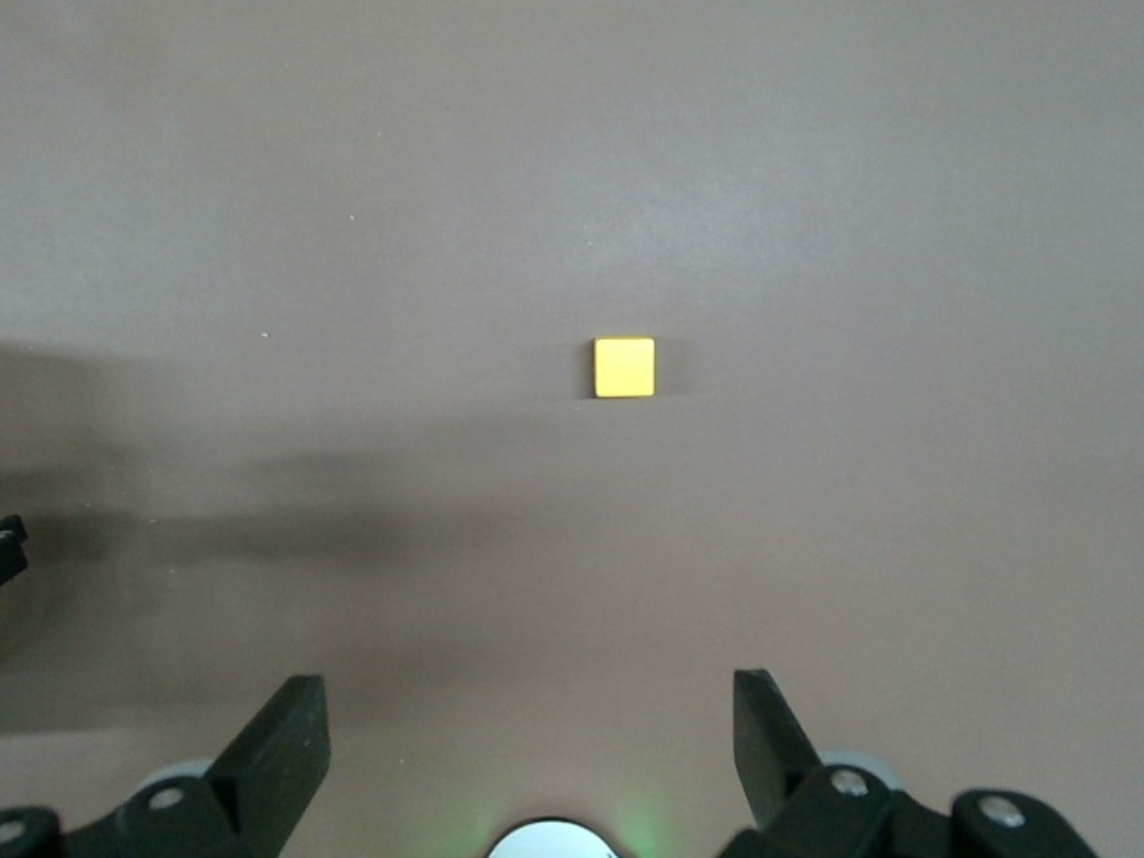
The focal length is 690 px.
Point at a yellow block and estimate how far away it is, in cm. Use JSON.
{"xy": [626, 358], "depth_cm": 63.0}
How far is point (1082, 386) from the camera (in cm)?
65.8
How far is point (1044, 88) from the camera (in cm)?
61.0
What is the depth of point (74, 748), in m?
0.726
